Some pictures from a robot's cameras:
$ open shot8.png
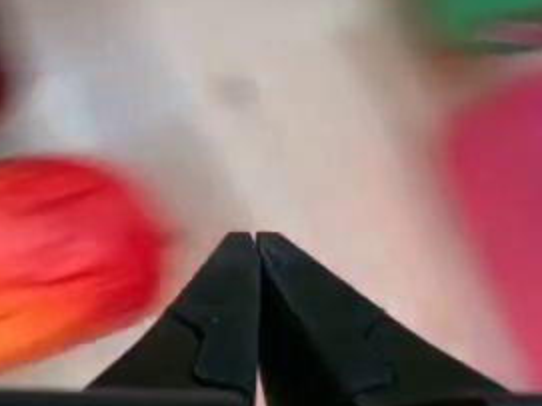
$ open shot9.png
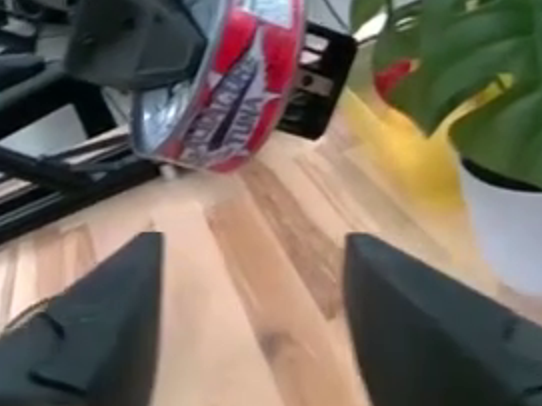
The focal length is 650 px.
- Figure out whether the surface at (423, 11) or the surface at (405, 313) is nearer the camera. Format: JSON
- {"answer": "surface at (405, 313)"}
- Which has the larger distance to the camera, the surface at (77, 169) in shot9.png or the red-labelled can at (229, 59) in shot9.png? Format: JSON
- {"answer": "surface at (77, 169) in shot9.png"}
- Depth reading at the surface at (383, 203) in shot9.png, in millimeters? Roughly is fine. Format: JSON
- {"answer_mm": 491}
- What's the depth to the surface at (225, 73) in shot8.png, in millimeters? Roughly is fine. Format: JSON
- {"answer_mm": 232}
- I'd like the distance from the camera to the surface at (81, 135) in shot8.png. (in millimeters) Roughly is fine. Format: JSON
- {"answer_mm": 206}
